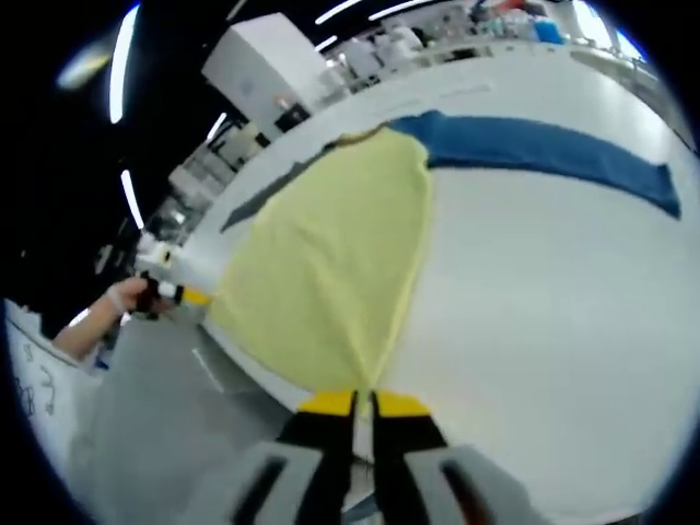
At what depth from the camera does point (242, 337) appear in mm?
243

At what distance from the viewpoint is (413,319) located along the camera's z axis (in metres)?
0.14

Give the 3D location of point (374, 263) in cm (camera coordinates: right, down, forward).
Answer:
(1.3, -1.6, 18.8)

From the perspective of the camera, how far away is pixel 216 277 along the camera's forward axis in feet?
1.36

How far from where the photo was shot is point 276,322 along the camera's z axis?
221mm

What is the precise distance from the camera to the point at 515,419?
8.2cm

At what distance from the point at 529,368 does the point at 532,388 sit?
0.038ft

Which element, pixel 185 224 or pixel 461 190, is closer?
pixel 461 190

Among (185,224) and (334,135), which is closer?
(334,135)

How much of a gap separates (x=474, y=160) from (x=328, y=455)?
250 mm

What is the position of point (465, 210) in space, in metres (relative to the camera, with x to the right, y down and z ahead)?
(0.086, -0.058, 0.167)

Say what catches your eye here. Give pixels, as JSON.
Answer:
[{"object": "blue strip", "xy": [547, 148]}]

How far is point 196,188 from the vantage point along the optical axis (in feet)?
13.97

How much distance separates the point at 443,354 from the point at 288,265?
0.658ft

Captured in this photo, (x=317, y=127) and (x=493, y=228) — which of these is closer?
(x=493, y=228)

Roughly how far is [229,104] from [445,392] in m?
3.90

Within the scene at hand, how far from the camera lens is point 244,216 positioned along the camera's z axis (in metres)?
0.52

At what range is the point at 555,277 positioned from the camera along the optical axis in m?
0.10
